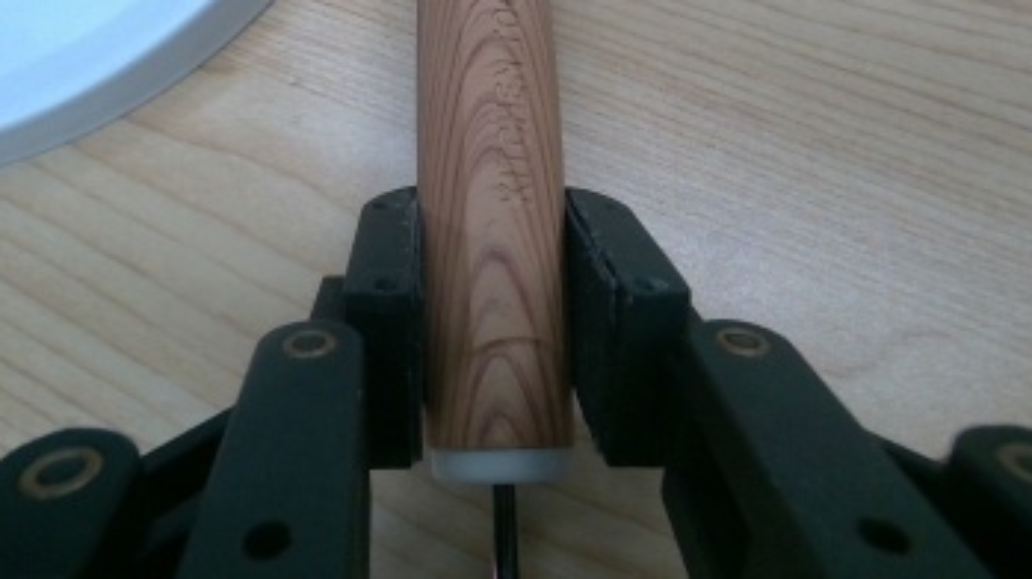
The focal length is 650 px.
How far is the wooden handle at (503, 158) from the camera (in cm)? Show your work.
True span ≈ 2.0 cm
Edges: (420, 161), (559, 157)
Span in the image = sqrt((559 - 420)^2 + (161 - 157)^2) = 139 px
Depth = focal length * true span / span in the image = 650 * 2.0 / 139 = 9.4 cm
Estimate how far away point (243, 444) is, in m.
0.057
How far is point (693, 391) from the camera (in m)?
0.068
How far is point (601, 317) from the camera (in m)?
0.078
